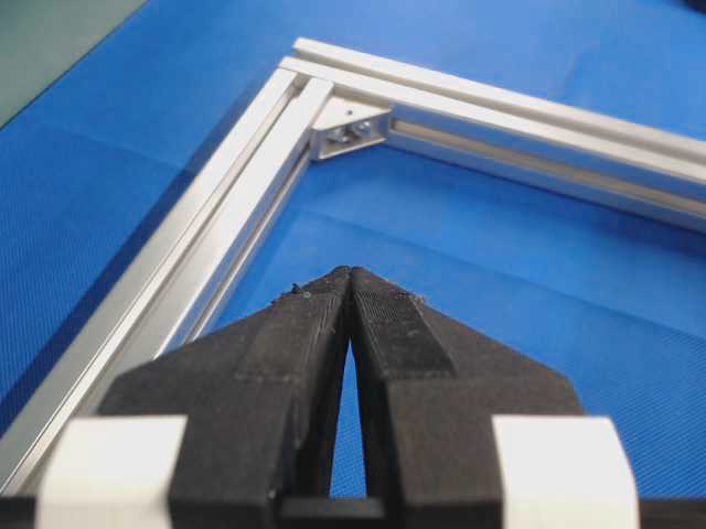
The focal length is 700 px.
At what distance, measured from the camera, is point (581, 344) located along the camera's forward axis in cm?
26.4

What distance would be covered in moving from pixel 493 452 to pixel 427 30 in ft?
1.208

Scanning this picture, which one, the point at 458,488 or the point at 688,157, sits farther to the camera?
the point at 688,157

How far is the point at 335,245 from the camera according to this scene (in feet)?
0.946

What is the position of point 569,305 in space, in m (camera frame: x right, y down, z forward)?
(0.090, 0.018, 0.275)

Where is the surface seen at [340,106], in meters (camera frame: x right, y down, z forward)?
(0.000, -0.070, 0.319)

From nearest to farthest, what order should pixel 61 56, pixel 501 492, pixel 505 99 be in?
pixel 501 492 → pixel 505 99 → pixel 61 56

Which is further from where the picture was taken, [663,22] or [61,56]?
[663,22]

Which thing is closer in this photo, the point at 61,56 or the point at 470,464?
the point at 470,464

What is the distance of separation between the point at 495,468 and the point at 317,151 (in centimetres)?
25.9

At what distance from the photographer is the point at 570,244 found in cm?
29.8

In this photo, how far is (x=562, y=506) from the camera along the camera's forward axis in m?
0.061

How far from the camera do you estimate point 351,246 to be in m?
0.288

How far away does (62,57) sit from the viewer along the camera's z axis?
1.189 ft

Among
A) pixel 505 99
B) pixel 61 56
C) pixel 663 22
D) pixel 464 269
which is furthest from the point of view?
pixel 663 22

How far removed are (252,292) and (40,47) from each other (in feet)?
0.655

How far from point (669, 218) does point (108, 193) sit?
0.243 meters

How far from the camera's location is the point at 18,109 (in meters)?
0.333

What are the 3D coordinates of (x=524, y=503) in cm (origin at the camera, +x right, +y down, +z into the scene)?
(1.6, 2.1, 6.1)

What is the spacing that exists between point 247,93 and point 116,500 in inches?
12.17

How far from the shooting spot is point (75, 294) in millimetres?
264

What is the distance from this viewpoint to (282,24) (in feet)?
1.294
